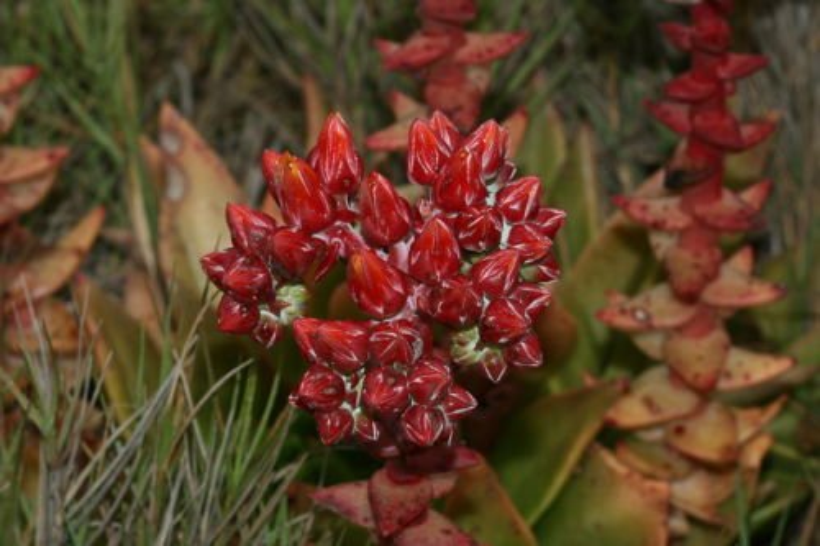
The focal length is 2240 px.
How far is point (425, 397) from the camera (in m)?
0.391
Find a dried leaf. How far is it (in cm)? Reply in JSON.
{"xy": [191, 202], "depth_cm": 50.4}
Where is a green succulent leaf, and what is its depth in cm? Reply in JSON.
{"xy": [594, 282], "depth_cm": 51.4}
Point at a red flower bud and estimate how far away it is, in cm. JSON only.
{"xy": [297, 192], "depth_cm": 39.5}
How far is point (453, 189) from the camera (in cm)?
39.8
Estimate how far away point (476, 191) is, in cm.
39.8
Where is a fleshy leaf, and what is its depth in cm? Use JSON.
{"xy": [578, 197], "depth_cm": 52.9}
